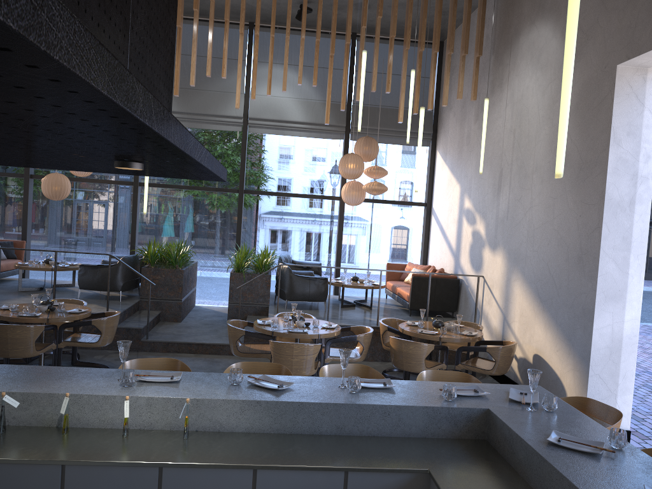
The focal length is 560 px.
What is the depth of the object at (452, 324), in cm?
777.0
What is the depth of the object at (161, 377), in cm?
333.5
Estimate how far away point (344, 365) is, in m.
3.39
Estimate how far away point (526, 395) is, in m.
3.41
